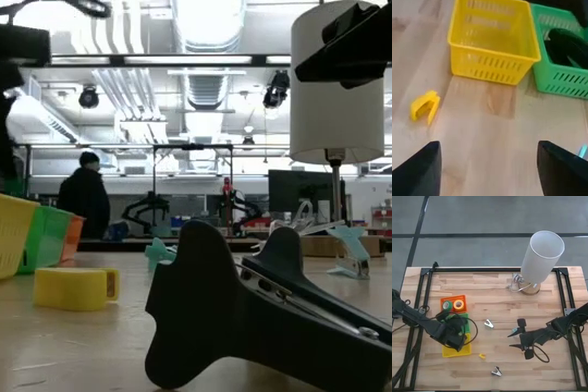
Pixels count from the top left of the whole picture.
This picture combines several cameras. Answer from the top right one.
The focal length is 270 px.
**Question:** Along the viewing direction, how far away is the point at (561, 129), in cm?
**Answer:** 33.0 cm

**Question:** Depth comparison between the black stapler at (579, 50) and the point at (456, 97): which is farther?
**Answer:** the black stapler at (579, 50)

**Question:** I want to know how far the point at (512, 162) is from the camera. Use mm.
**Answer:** 280 mm

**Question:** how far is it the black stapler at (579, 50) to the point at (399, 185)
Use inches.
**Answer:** 14.3 in

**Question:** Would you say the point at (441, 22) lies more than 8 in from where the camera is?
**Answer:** yes

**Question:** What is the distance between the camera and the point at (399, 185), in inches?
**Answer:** 2.6 in

